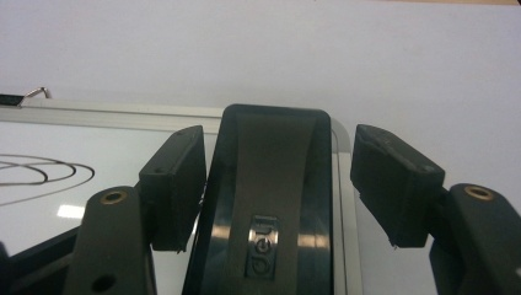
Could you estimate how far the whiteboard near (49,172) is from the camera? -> 14.3 centimetres.
